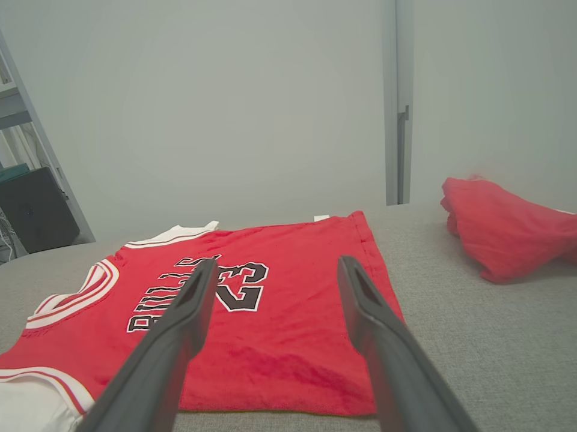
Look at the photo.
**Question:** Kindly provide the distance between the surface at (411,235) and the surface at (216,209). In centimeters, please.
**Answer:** Roughly 62.0 centimeters.

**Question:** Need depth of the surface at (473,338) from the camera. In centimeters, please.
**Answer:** It's roughly 24.5 centimeters from the lens.

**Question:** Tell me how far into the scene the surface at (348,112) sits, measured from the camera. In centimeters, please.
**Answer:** That's 76.8 centimeters.

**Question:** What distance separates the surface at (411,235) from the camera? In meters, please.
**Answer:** Approximately 0.414 meters.

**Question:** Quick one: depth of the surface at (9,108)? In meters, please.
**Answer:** About 0.891 meters from the camera.

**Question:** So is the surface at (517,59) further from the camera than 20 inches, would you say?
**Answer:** yes

